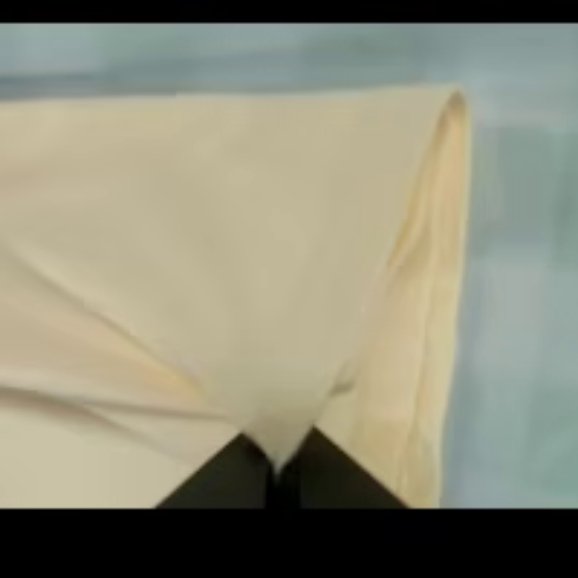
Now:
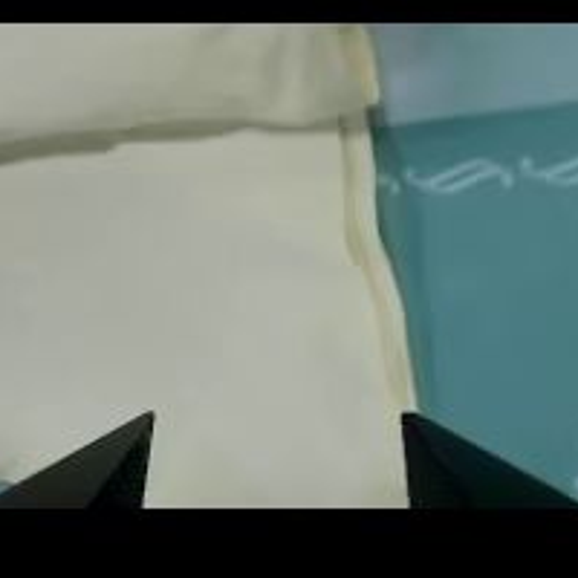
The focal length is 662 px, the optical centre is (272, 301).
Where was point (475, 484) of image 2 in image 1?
on the gripper
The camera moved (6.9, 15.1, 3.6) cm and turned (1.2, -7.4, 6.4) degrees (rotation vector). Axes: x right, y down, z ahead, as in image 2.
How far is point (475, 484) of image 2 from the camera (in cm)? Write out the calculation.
Match in image 1: it moves with the camera, so can't triangulate
Depth ≈ 14.5 cm
